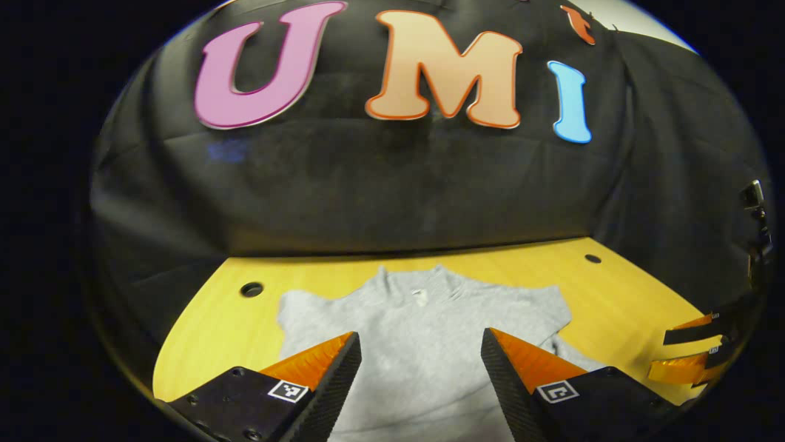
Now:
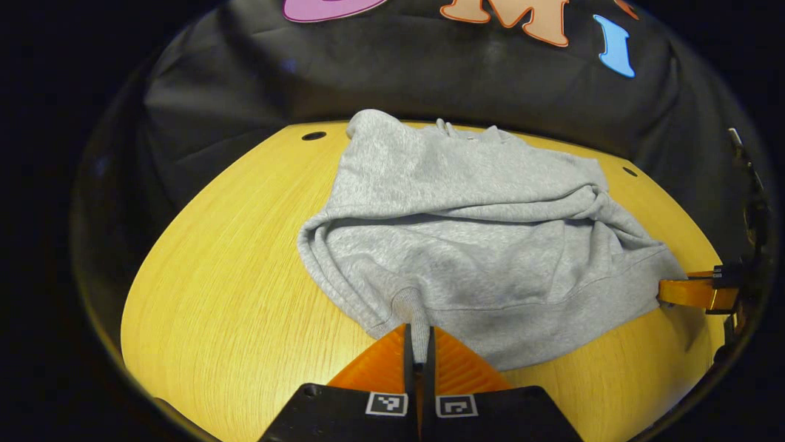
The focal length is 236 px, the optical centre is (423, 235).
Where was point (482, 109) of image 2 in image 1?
[427, 238]
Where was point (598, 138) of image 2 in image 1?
[557, 231]
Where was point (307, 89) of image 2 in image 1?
[235, 224]
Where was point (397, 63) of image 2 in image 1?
[324, 193]
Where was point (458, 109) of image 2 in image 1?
[400, 242]
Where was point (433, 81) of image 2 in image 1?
[367, 213]
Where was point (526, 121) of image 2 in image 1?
[477, 238]
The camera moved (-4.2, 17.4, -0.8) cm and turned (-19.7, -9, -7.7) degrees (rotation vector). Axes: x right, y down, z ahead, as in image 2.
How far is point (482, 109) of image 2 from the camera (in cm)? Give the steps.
In image 1: (427, 238)
Lens distortion: too large to triangulate
Depth by eye ≈ 45.8 cm
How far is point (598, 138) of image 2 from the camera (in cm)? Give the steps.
In image 1: (557, 231)
Lens distortion: too large to triangulate
Depth by eye ≈ 47.9 cm
